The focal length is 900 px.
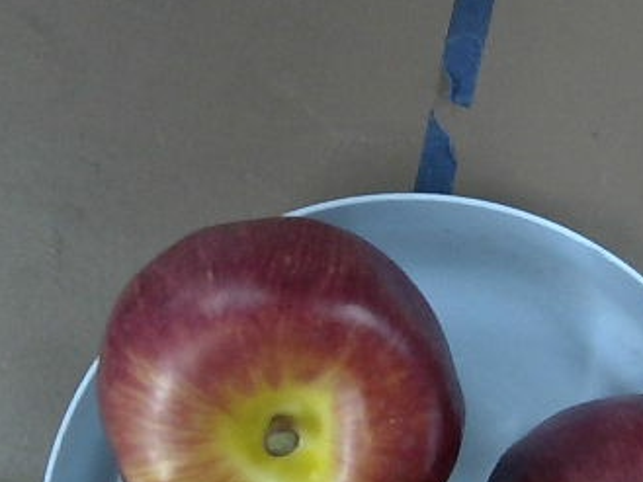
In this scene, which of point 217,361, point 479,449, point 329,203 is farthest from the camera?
point 479,449

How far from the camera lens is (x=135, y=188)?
0.240m

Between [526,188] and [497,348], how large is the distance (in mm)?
43

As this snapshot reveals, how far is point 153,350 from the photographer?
17.2 centimetres

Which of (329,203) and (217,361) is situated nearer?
(217,361)

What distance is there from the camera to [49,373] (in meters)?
0.243

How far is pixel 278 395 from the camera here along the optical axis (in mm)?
169

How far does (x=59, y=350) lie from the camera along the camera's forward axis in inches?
9.55

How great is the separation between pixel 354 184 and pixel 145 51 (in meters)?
0.063

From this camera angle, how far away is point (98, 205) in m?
0.241

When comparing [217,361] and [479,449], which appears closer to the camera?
[217,361]

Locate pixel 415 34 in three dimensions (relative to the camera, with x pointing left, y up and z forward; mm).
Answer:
(-24, 53, 236)

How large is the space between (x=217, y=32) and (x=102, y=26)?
29 millimetres

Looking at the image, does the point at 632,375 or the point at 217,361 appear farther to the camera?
the point at 632,375

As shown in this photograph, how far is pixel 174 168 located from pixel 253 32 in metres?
0.040

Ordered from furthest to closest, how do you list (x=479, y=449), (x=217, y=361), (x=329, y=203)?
(x=479, y=449)
(x=329, y=203)
(x=217, y=361)

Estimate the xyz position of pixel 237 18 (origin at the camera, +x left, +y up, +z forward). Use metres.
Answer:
(0.021, 0.056, 0.238)

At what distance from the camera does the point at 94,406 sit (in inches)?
8.91

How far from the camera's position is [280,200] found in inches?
9.41

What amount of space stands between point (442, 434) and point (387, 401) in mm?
15

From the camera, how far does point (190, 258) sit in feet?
0.591

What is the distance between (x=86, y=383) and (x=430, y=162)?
10.2cm

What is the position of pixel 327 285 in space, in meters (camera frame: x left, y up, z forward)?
(-0.001, -0.009, 0.172)
